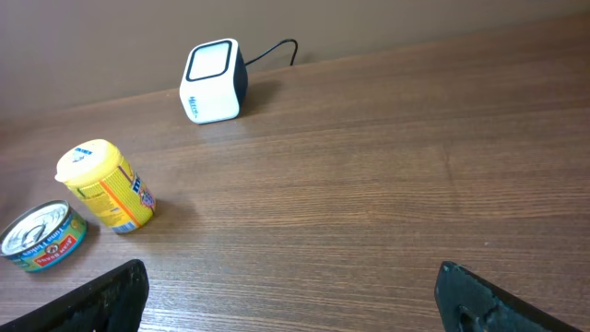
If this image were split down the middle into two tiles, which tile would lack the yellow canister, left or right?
right
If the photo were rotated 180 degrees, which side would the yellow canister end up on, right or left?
right
